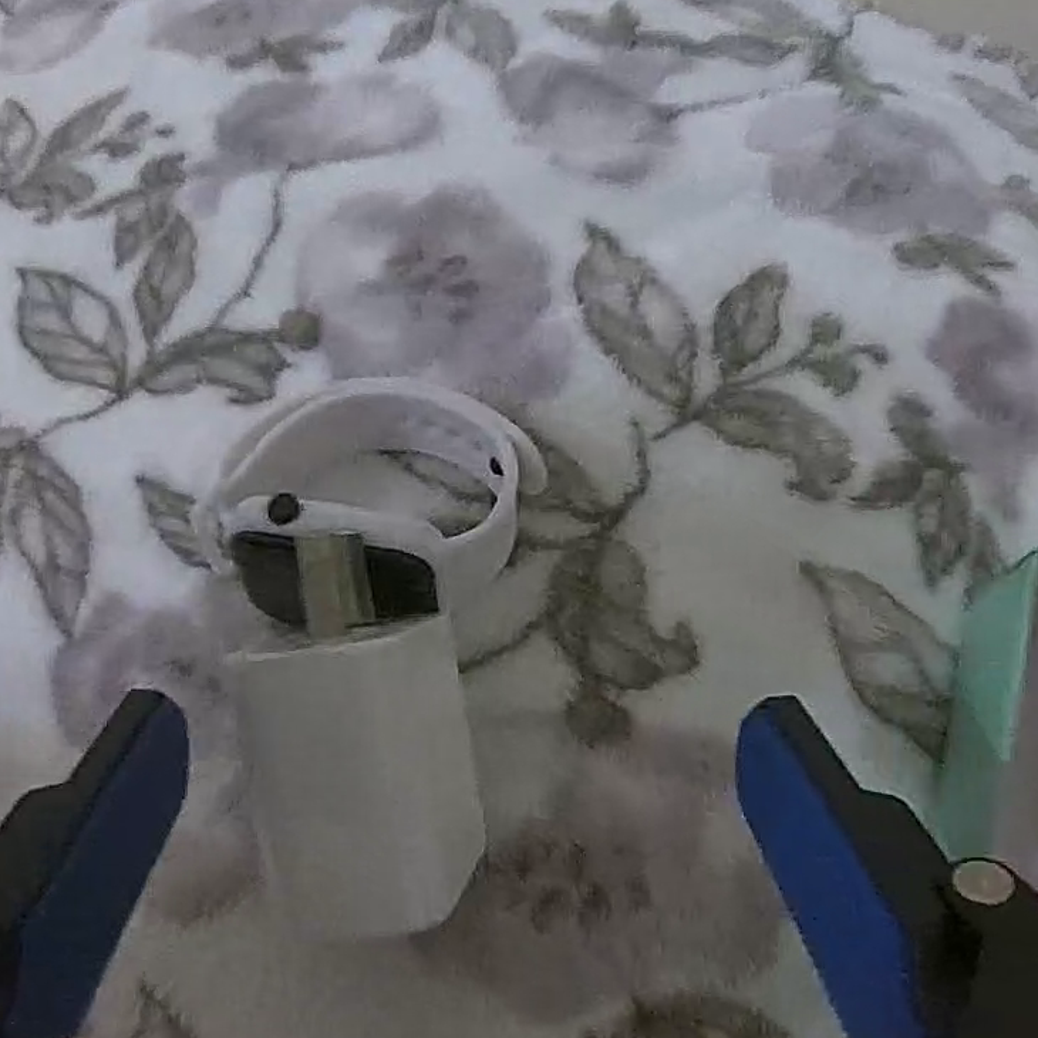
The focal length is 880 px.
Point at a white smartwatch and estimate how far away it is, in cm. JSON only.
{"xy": [252, 519], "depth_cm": 14.6}
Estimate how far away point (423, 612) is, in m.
0.15
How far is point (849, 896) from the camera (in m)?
0.07
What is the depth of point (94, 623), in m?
0.17
